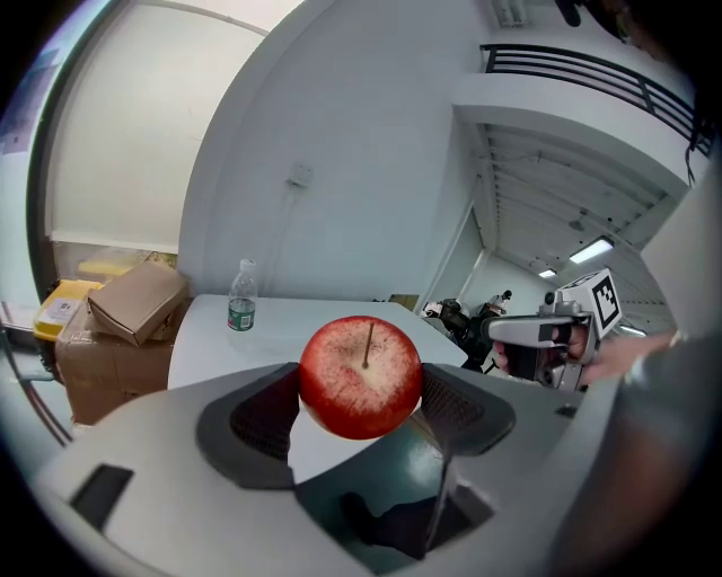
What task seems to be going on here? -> Someone appears to be using a hand-held gripper to pick up or move a red apple.
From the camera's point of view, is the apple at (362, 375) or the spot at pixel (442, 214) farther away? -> The spot at pixel (442, 214)
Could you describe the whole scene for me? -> A gripper with dark fingers holds a red apple in the foreground, with a white table and a clear bottle with a green label behind it. Cardboard boxes are stacked on the left, and on the right a hand is near another device with a black-and-white square marker. The room has pale walls, ceiling lights and a raised level with a dark railing.
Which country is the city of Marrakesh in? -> Morocco
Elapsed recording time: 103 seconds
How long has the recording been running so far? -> The recording has been running for 103 seconds.
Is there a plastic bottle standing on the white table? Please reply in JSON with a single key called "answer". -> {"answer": "yes"}
